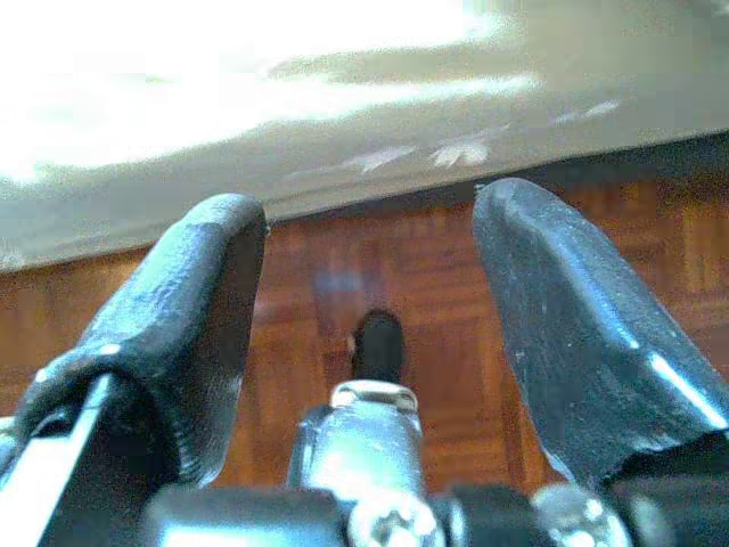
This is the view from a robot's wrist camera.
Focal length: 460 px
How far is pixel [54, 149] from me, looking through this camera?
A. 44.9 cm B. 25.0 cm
B.
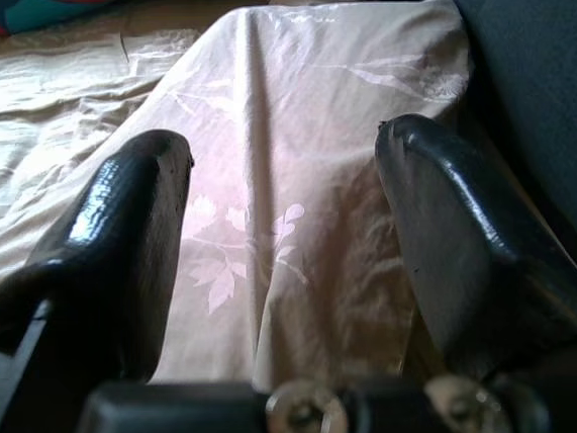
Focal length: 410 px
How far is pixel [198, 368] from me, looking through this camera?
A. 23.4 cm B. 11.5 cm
A.
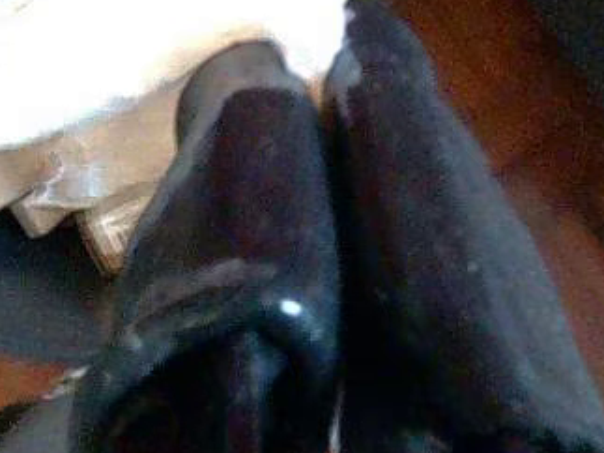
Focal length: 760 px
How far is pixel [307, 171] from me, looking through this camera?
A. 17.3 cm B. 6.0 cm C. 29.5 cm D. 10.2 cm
B.
